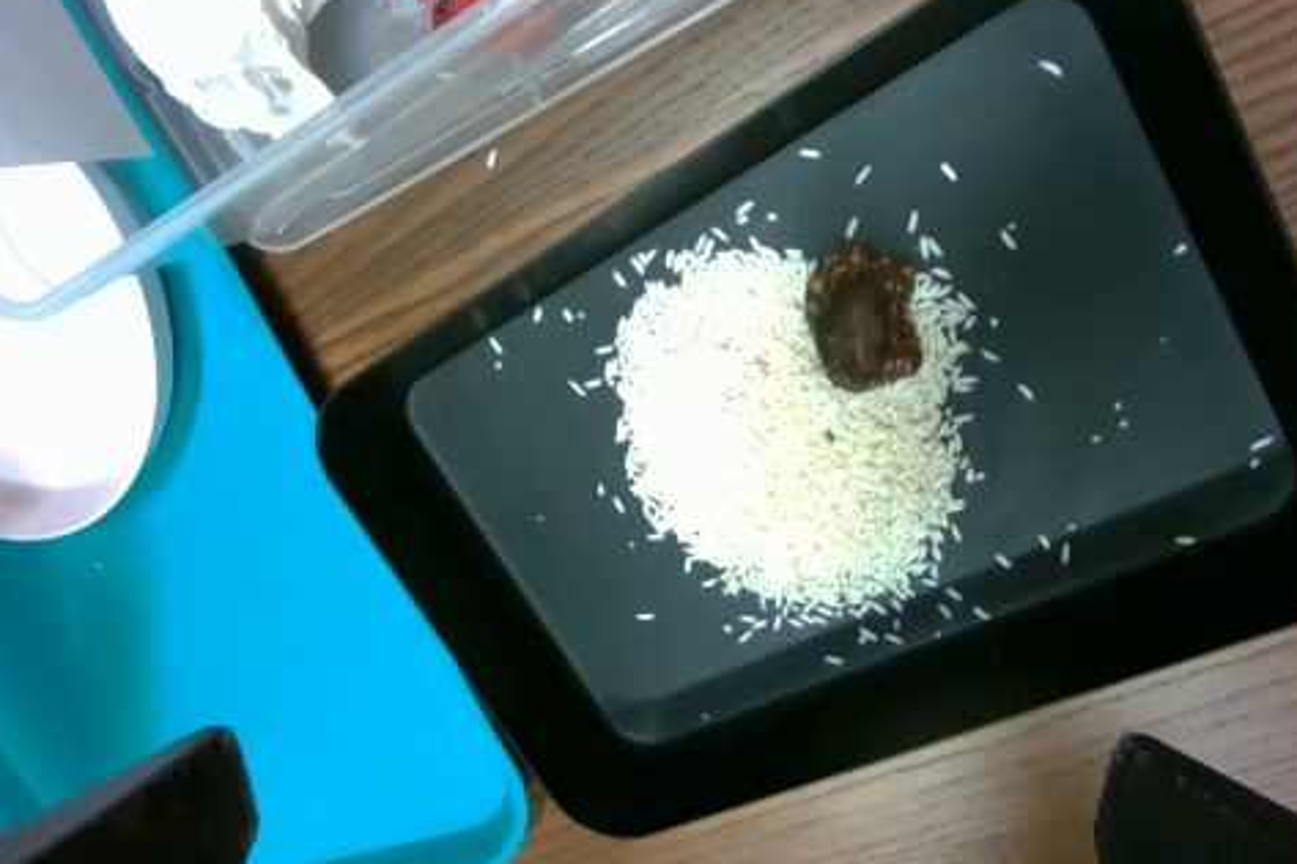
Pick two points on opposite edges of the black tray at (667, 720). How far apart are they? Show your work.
Real span ~ 27.0 cm
Opposite edges: (424, 608), (1284, 234)
Apparent span = sqrt((1284 - 424)**2 + (608 - 234)**2) = 938 px
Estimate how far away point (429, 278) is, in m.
0.304
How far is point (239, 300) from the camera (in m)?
0.311
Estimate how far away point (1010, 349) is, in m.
0.264
